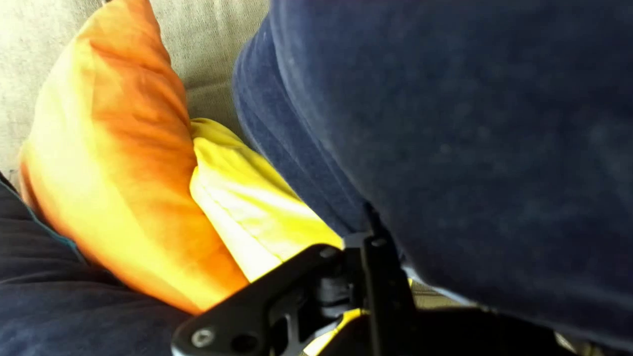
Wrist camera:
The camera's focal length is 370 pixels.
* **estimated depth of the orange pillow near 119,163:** 31.3 cm
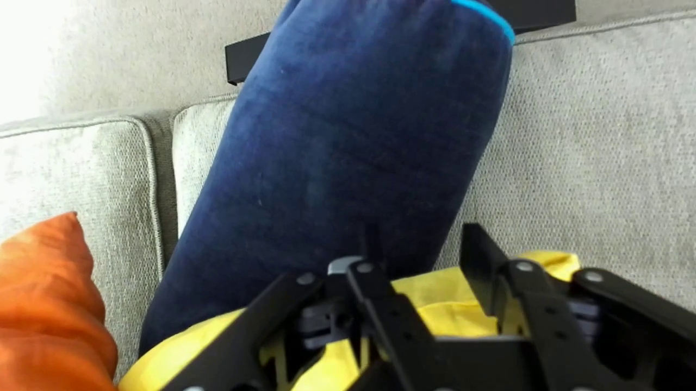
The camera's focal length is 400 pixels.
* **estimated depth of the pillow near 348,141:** 22.9 cm
